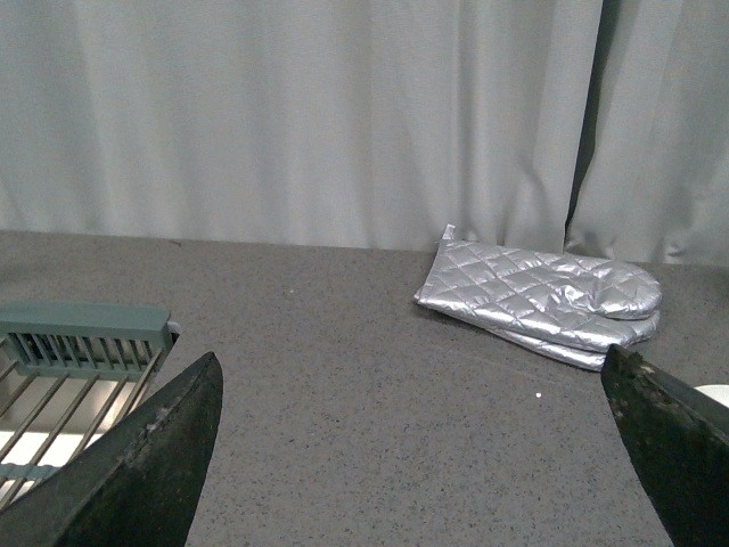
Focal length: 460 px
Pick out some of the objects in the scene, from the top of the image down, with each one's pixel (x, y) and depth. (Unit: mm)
gray curtain: [366, 123], 563 mm
silver quilted oven mitt: [566, 308], 501 mm

